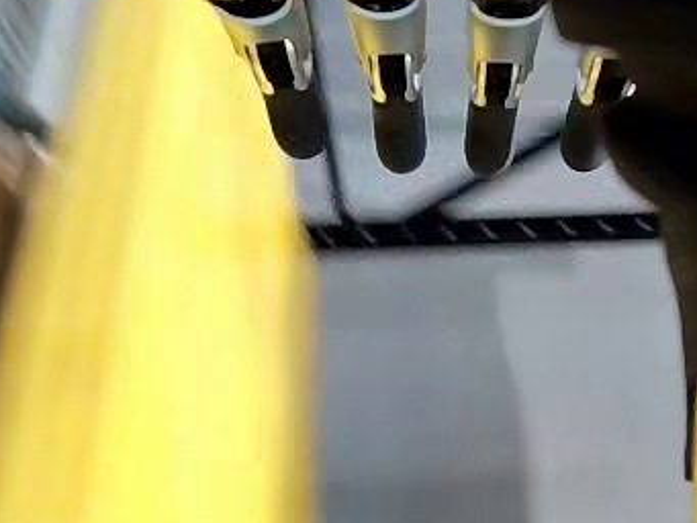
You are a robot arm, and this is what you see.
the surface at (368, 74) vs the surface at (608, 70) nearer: surface at (608, 70)
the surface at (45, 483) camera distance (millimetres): 231
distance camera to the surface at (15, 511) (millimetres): 226
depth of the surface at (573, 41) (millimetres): 63
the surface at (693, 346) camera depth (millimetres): 64
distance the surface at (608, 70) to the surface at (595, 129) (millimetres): 24
